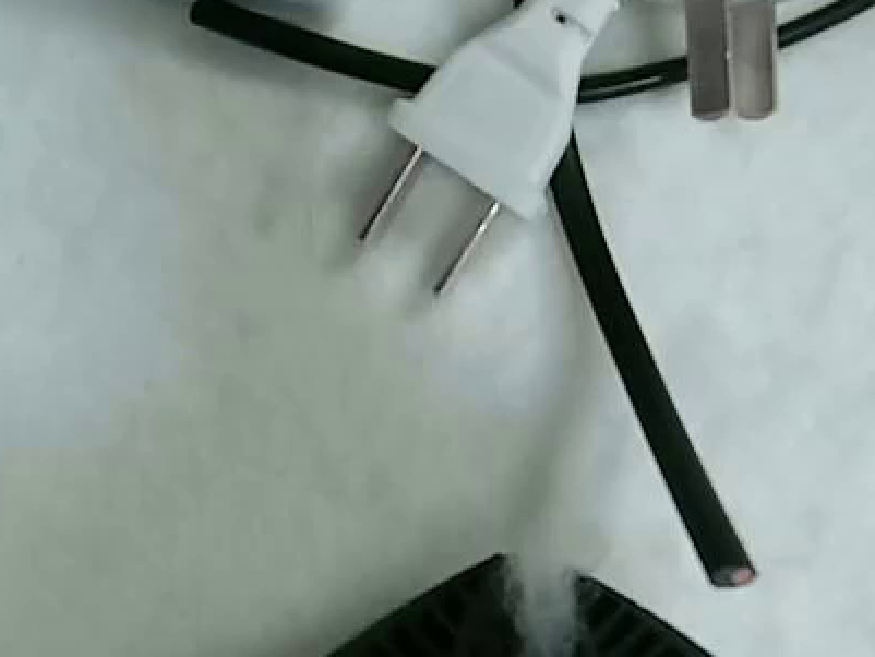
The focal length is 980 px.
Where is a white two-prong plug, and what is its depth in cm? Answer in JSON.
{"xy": [492, 114], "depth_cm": 13.4}
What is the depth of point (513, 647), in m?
0.129
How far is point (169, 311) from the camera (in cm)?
13.6
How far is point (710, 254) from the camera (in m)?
0.138
